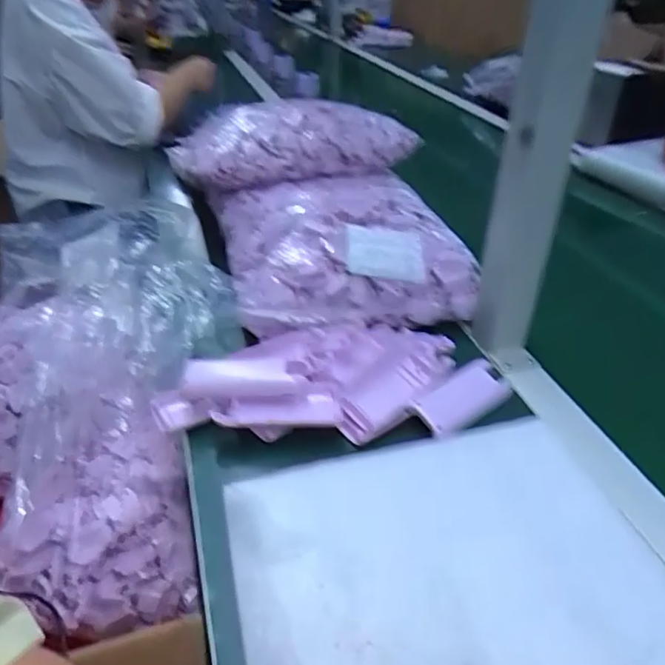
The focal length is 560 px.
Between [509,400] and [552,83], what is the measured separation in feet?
0.853

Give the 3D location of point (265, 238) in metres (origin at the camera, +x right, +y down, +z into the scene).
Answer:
(-0.069, -0.097, 0.579)

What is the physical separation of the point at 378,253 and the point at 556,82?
220 mm

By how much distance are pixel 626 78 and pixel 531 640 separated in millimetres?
926

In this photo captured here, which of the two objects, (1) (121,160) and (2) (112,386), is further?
(1) (121,160)

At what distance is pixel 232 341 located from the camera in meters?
0.573

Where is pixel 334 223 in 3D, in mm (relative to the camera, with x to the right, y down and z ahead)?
(2, -113, 576)

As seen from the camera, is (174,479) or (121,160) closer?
(174,479)

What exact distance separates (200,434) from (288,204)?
0.289m

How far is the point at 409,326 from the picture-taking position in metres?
0.576

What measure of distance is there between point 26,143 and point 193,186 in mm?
398

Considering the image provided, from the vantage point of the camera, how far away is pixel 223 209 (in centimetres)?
72.3

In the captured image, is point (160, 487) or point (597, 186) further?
point (597, 186)

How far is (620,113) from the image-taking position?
95.0 centimetres

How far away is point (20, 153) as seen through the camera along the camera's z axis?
1020 millimetres

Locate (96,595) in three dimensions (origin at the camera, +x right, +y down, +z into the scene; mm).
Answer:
(-200, 223, 474)

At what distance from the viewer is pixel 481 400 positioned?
49.5 cm

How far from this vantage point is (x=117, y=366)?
0.611 m

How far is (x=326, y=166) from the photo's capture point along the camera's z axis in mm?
697

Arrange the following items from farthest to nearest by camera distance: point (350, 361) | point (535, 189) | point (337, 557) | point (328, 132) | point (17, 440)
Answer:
point (328, 132) > point (17, 440) > point (350, 361) > point (535, 189) > point (337, 557)

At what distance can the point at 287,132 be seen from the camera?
25.86 inches

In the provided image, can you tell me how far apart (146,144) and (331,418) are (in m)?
0.751

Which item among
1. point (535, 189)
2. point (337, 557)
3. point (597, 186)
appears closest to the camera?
point (337, 557)
